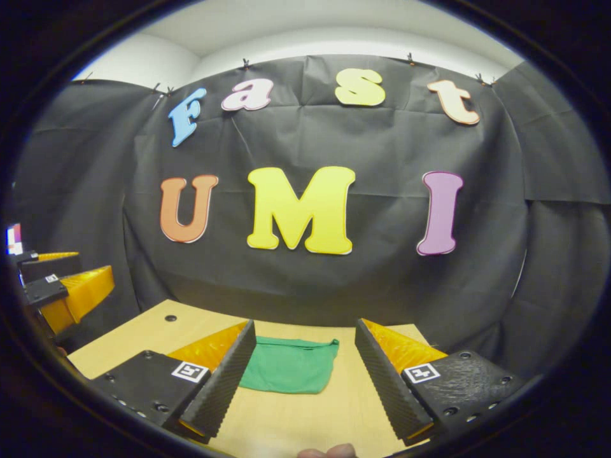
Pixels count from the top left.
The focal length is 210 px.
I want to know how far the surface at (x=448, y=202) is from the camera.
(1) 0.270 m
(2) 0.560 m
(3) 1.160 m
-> (2) 0.560 m
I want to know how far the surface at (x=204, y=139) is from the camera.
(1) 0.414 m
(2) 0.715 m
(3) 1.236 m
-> (2) 0.715 m
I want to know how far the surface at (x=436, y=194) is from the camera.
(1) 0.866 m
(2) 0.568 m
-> (2) 0.568 m
